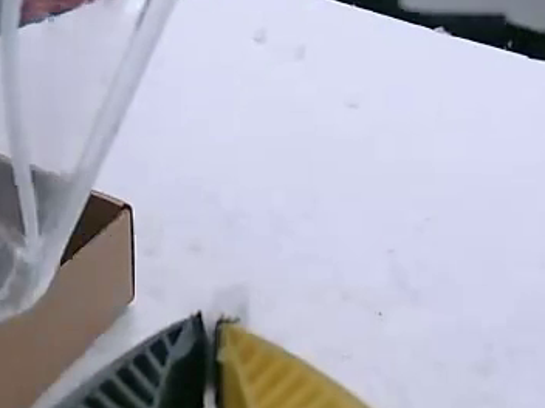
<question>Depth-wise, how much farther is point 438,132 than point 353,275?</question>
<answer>134 mm</answer>
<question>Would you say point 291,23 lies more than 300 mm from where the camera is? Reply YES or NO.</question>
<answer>YES</answer>
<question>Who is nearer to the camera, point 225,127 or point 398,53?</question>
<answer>Point 225,127</answer>
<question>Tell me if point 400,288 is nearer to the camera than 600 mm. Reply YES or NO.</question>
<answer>YES</answer>
